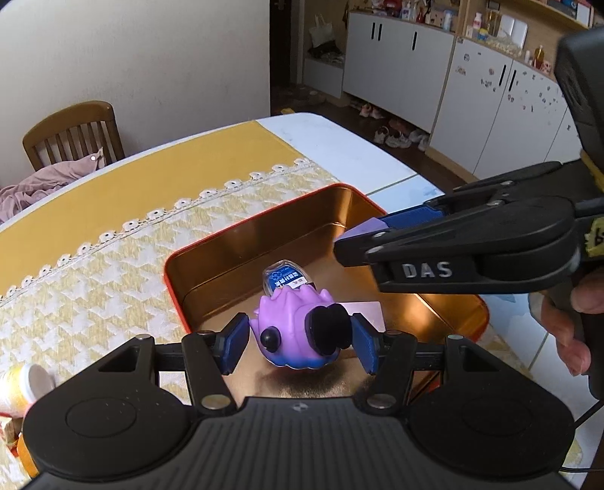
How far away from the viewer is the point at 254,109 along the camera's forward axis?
118.5cm

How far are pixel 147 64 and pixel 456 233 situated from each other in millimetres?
1149

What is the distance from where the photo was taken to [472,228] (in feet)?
0.283

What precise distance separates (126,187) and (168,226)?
0.129 m

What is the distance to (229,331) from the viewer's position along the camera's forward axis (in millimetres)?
116

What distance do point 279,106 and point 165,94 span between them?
163.4 centimetres

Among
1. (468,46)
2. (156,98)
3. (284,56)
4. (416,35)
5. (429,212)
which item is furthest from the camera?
(284,56)

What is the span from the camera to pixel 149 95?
0.859 meters

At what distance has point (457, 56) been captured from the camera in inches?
50.51

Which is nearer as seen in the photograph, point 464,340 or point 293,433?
point 293,433

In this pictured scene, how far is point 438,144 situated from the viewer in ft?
5.841

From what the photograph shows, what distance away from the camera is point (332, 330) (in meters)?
0.129

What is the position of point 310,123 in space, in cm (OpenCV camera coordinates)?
(2.0, -24.1, 49.4)

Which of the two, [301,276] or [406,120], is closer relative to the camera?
[301,276]

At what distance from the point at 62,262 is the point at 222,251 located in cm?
23.4

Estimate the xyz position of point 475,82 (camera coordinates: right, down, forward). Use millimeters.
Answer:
(1112, -1068, 1288)

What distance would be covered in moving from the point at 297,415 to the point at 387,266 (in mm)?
76

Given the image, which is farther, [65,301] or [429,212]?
[65,301]

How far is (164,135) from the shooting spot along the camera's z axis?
1014 mm

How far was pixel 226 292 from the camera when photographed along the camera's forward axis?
0.243 meters

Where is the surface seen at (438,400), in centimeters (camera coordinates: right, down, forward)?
(3.4, 3.6, 5.5)

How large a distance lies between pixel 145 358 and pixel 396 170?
0.415m

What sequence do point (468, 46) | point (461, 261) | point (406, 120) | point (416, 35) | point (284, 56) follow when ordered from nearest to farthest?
point (461, 261)
point (468, 46)
point (416, 35)
point (406, 120)
point (284, 56)
